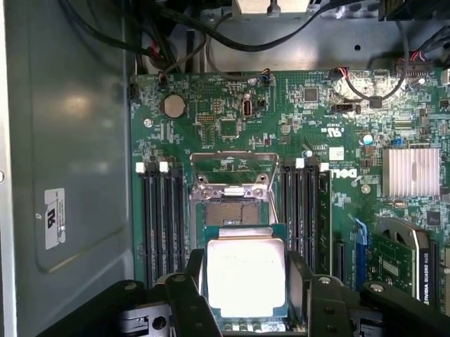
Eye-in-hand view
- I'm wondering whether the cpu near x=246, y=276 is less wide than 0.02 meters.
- nope
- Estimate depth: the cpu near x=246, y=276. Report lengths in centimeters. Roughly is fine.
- The camera is 13 centimeters from the cpu near x=246, y=276.
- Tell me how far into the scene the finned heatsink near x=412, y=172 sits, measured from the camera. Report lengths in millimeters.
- Roughly 238 millimeters from the viewpoint.
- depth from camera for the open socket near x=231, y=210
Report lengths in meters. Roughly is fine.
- Looks like 0.25 meters.
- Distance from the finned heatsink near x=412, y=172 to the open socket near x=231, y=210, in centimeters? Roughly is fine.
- Best guess: 16 centimeters.
